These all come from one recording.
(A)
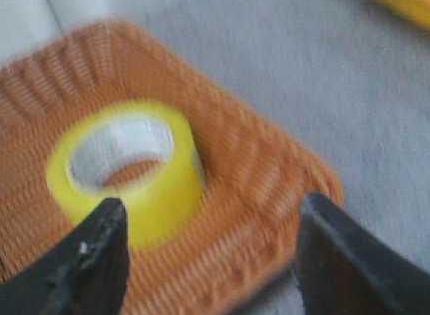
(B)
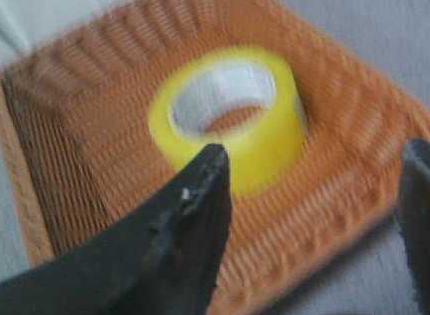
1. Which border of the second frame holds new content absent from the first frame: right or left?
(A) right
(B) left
B
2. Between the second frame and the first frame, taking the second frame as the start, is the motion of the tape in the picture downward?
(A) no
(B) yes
B
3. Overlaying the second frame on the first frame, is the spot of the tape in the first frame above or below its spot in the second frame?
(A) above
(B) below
B
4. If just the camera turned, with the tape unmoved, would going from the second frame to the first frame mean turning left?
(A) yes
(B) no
B
